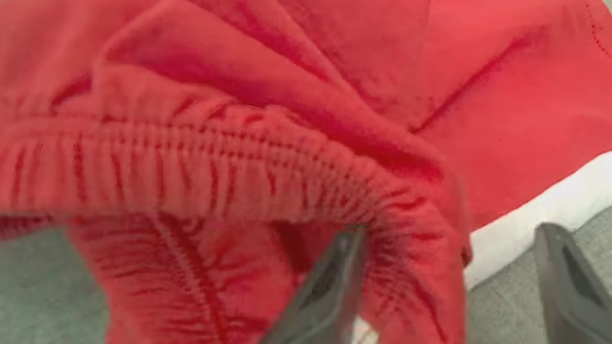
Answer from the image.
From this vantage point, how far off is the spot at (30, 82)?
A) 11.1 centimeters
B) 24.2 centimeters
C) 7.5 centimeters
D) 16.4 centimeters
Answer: A) 11.1 centimeters
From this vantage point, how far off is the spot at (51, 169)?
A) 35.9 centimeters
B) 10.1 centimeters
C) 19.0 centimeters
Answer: B) 10.1 centimeters
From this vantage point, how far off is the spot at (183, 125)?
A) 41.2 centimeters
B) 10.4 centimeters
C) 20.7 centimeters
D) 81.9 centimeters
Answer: B) 10.4 centimeters
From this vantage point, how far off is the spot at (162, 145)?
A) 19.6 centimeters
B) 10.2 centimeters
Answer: B) 10.2 centimeters
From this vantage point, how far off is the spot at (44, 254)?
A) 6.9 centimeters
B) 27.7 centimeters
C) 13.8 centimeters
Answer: C) 13.8 centimeters
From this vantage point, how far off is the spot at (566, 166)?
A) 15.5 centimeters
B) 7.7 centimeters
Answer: A) 15.5 centimeters
